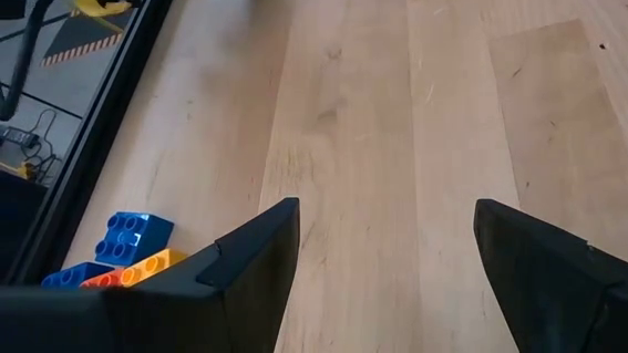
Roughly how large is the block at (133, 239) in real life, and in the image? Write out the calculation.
Real size: about 3.6 cm
Edge pixels: (107, 234), (166, 246)
Apparent size = sqrt((166 - 107)^2 + (246 - 234)^2) = 60 px
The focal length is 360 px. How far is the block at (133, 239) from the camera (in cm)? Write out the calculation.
Depth = focal length * real size / apparent size = 360 * 3.6 / 60 = 21.6 cm
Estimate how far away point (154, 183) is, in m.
0.254
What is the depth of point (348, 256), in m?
0.178
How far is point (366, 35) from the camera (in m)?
0.245
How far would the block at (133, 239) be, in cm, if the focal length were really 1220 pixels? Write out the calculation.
Depth = focal length * real size / apparent size = 1220 * 3.6 / 60 = 73.2 cm
